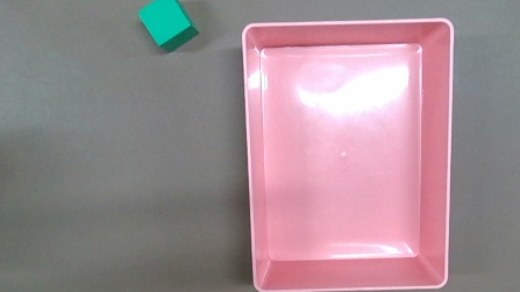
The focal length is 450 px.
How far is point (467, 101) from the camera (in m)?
0.618
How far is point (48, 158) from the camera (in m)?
0.632
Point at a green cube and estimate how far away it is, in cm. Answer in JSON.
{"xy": [165, 19], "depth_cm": 55.5}
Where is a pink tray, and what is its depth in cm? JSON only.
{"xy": [349, 98], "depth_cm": 61.6}
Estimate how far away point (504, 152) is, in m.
0.629
